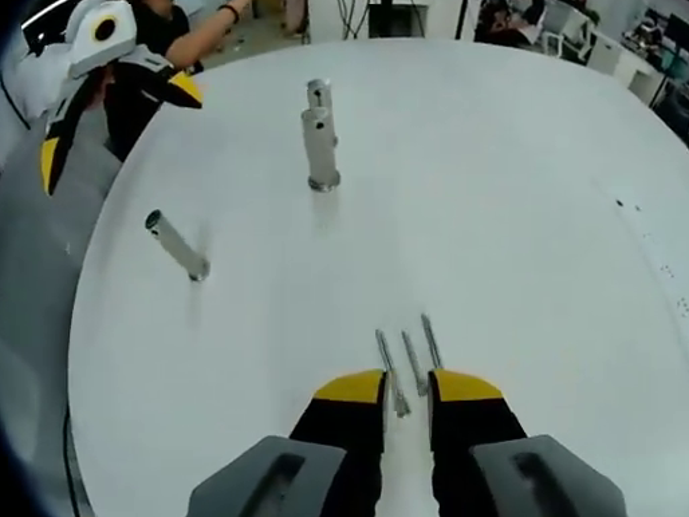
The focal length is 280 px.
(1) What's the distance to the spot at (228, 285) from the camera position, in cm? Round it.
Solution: Roughly 19 centimeters from the viewpoint.
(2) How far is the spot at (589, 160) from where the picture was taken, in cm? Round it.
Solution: Depth: 23 centimeters.
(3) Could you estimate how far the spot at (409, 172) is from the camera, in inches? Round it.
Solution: Roughly 9 inches.
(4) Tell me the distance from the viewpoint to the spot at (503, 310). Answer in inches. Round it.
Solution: The camera is 6 inches from the spot at (503, 310).
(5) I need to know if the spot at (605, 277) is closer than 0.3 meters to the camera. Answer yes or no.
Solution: Yes.
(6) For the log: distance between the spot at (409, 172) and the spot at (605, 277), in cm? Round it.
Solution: Roughly 19 centimeters.
